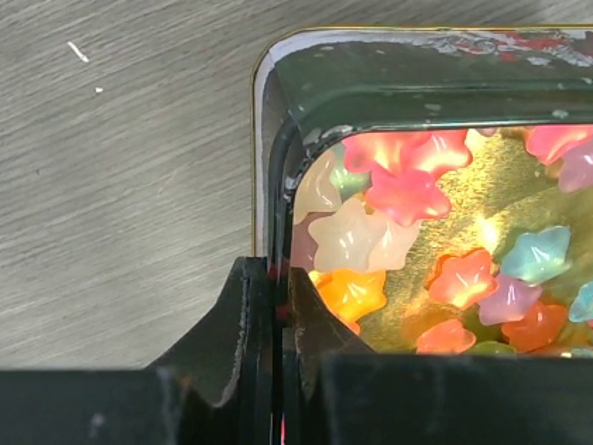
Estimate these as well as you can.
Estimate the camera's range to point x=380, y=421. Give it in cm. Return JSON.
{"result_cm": 3.3}

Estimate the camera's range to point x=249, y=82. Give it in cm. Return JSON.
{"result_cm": 24.1}

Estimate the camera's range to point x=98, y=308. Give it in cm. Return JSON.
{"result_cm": 28.3}

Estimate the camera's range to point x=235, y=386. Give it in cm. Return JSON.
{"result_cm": 6.9}

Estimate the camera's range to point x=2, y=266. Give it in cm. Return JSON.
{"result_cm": 27.2}

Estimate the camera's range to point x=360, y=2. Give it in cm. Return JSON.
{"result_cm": 23.0}

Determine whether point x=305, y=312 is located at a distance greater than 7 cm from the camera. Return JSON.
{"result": true}

